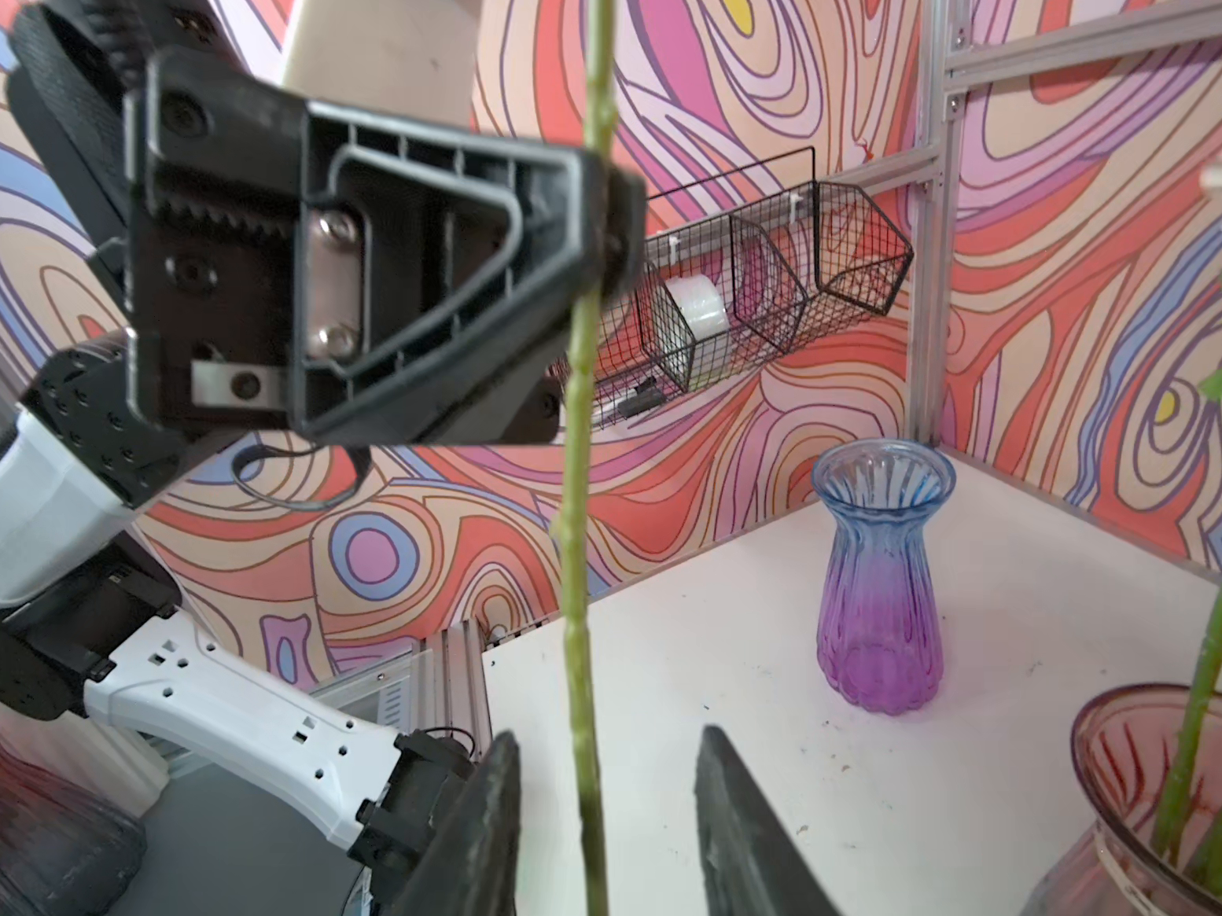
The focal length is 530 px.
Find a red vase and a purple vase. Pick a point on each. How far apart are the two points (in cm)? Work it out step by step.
Red vase: pixel (41, 848), depth ≈ 47.3 cm
Purple vase: pixel (885, 485), depth ≈ 44.3 cm
Difference across the image ≈ 80.4 cm
Depth difference = 47.3 − 44.3 = 3.0 cm
Distance = √(difference across the image² + depth difference²) = √(80.4² + 3.0²) = 80.5 cm
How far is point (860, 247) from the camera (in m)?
0.680
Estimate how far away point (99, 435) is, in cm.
20.6
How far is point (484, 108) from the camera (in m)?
0.515
